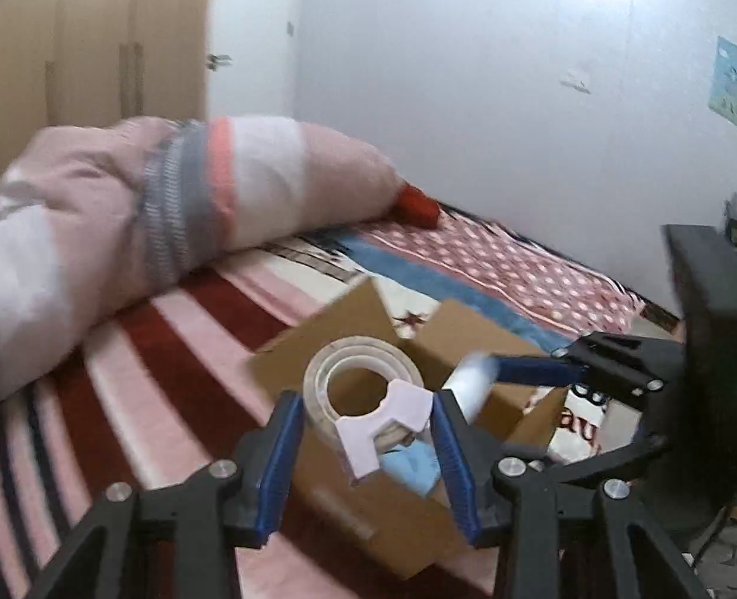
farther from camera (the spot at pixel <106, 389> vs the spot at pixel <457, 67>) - The spot at pixel <457, 67>.
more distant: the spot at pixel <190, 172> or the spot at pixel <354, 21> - The spot at pixel <354, 21>.
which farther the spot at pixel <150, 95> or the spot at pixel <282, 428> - The spot at pixel <150, 95>.
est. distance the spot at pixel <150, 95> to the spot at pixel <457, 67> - 1.70 m.
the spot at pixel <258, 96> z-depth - 2.46 m.
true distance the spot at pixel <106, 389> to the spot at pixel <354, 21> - 2.61 m.
